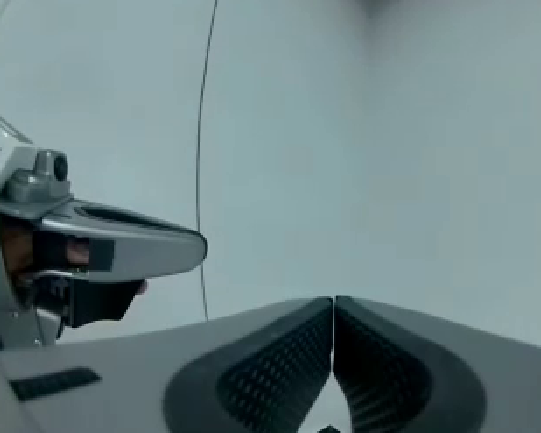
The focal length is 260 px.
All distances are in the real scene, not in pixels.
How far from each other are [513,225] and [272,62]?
1.071 m

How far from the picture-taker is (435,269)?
885mm

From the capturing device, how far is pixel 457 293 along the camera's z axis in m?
0.801

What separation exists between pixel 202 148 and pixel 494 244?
1.032 m

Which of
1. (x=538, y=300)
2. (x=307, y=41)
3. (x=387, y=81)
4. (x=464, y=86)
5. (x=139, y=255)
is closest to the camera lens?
(x=139, y=255)

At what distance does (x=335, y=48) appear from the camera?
1.094 meters

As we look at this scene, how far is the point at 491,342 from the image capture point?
5.8 centimetres

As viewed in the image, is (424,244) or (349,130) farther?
(349,130)

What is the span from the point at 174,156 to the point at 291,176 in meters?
0.442

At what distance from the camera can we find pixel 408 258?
989 millimetres

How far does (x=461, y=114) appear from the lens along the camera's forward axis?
0.803 m

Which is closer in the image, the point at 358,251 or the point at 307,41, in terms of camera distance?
the point at 307,41

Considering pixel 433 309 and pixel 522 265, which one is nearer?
pixel 522 265

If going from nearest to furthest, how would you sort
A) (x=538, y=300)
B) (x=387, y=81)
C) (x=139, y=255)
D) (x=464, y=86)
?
(x=139, y=255)
(x=538, y=300)
(x=464, y=86)
(x=387, y=81)

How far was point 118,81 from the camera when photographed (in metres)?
0.678

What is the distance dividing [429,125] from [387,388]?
3.744 feet

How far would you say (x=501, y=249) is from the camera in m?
0.676

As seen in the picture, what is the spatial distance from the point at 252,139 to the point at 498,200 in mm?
900

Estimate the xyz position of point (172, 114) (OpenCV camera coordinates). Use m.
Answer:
(-0.308, -0.296, 0.773)

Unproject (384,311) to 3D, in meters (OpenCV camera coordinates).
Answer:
(0.042, 0.038, 0.095)

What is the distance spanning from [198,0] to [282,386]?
1056 millimetres

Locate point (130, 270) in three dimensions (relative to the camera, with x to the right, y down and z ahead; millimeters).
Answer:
(-83, 33, 157)

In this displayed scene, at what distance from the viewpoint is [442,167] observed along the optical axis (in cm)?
87.5
